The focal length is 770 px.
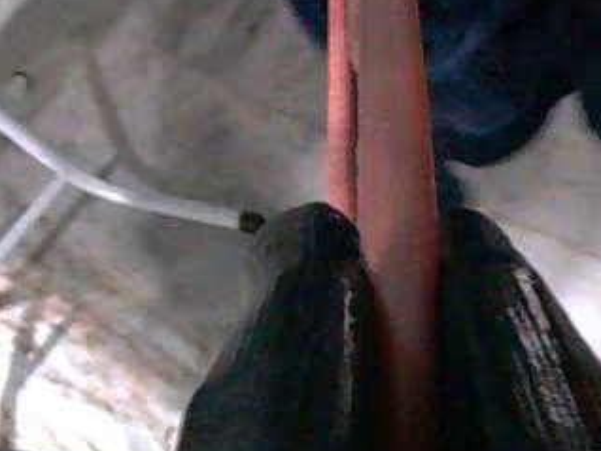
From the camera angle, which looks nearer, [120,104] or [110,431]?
[110,431]

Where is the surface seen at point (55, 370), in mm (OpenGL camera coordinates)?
(-310, -184, -981)

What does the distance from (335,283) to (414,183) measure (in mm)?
18

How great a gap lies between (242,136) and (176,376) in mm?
339

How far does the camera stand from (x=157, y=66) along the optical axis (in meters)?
1.190

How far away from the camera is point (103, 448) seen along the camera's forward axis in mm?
904

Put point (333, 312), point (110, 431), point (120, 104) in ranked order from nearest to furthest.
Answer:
point (333, 312) < point (110, 431) < point (120, 104)

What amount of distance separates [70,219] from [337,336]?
108.5 cm

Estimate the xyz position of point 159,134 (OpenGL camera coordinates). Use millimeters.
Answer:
(-203, 132, -1113)

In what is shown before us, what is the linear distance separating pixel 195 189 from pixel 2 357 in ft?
1.105

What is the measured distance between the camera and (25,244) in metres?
1.109

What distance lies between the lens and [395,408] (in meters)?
0.068

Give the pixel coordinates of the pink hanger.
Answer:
[390,25]

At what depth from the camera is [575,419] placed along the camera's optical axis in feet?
0.195

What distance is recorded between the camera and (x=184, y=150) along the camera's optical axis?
3.544 feet

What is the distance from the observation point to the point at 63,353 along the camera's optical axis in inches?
38.93

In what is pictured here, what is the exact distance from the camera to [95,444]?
2.986 feet

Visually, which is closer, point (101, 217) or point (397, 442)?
point (397, 442)
